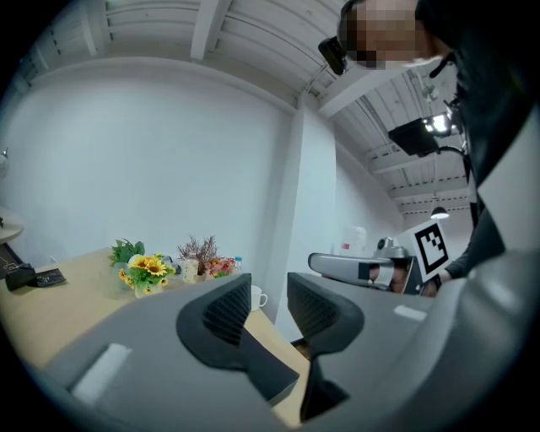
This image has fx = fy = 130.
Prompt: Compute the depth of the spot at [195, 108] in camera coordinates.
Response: About 85.6 cm

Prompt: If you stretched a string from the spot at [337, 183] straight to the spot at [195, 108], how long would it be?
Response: About 197.3 cm

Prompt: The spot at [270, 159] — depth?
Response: About 120.1 cm

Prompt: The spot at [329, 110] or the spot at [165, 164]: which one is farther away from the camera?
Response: The spot at [329, 110]

